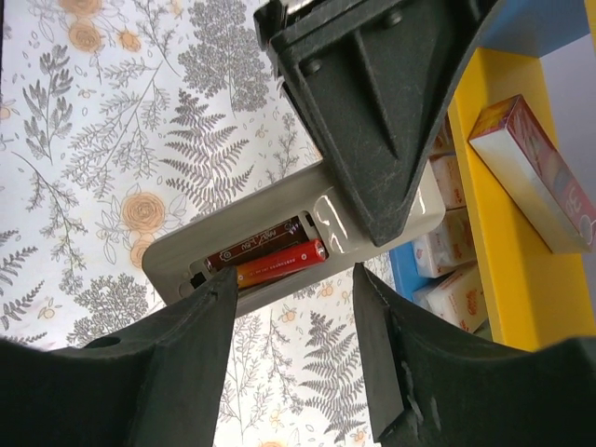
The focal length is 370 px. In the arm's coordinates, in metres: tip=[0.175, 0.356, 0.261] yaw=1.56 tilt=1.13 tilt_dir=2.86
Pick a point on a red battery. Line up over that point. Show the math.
Red battery: at (292, 260)
Going straight down, the gripper lands at: (290, 275)
Gap right in the picture ≈ -0.001 m
Gap up in the picture ≈ 0.006 m
Picture right, in the arm's axes = (cos(yaw), sin(yaw)) = (cos(1.56), sin(1.56)) = (0.011, 1.000)
Picture up, in the arm's axes = (-sin(yaw), cos(yaw)) = (-1.000, 0.011)
Move = gap right × picture right + gap up × picture up = -0.001 × (0.011, 1.000) + 0.006 × (-1.000, 0.011) = (-0.006, -0.001) m
Target = tip + move = (0.175, 0.356) + (-0.006, -0.001) = (0.169, 0.355) m
Distance to move = √((-0.006)² + (-0.001)²) = 0.006 m
Lined up already (within 0.02 m)? 0.006 < 0.02, so yes
